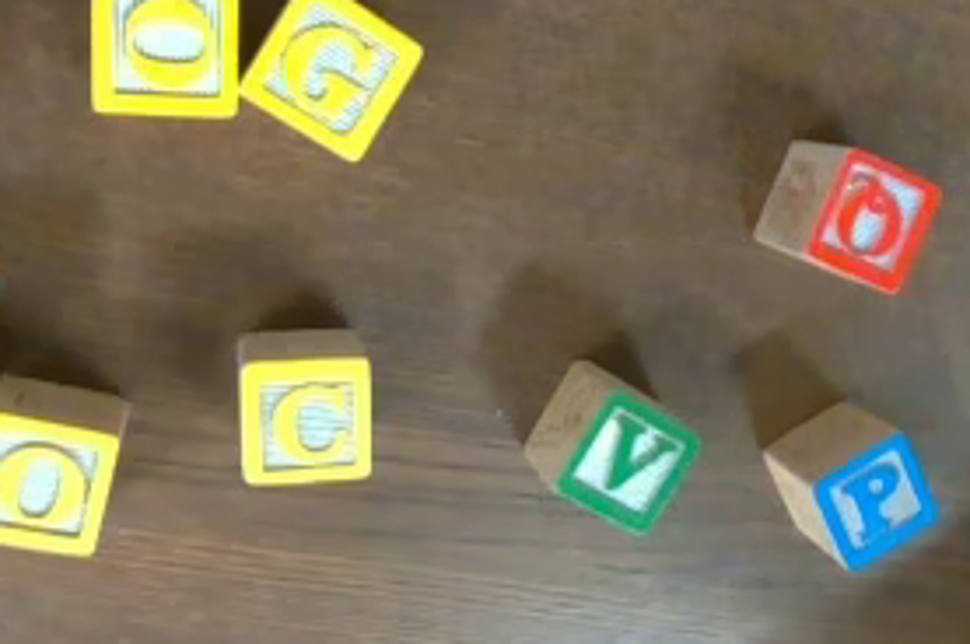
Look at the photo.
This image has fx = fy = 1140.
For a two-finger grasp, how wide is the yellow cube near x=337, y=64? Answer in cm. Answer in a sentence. The breadth of the yellow cube near x=337, y=64 is about 3.1 centimeters.
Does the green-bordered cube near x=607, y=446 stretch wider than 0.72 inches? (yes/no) Yes
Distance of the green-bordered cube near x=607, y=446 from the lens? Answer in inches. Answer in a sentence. The green-bordered cube near x=607, y=446 has a depth from the camera of 11.3 inches.
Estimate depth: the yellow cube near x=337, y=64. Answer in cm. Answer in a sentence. Measured from the camera, the yellow cube near x=337, y=64 is 25.2 centimeters away.
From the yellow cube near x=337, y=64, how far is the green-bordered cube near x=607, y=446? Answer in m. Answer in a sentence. The real-world distance between the yellow cube near x=337, y=64 and the green-bordered cube near x=607, y=446 is approximately 0.114 meters.
